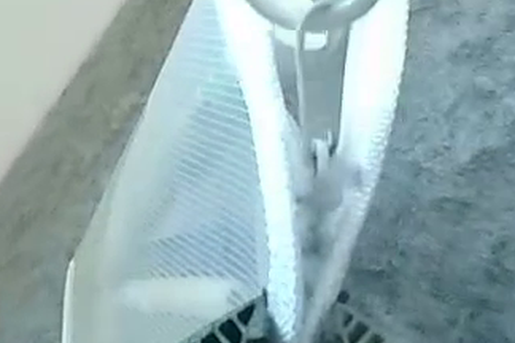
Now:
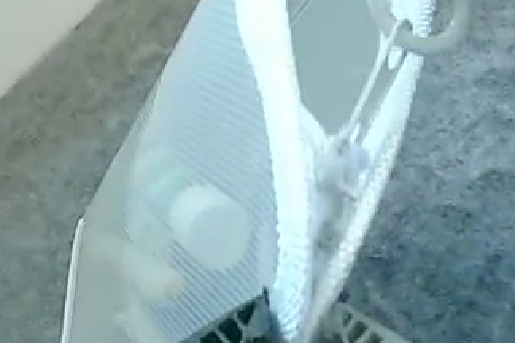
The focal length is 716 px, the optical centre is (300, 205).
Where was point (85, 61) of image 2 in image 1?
[72, 125]
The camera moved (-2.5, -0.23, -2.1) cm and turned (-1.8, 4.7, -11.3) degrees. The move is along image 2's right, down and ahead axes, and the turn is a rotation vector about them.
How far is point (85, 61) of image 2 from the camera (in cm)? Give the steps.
Match in image 1: (72, 125)
Lens distortion: small
Without the rotation = (72, 125) rotated by (1.8, -4.7, 11.3) degrees = (28, 49)
Disparity in x = 28 - 85 = -57 px
Pixels from centre = 28 - 300 = -272 px
Depth = (focal length · move right - pixels from centre · move ahead) / disparity = (716 · (-2.5) - (-272) · (-2.1)) / (-57) = (-1790 - 571.2) / (-57) = -2361.2 / (-57) = 41.4 cm
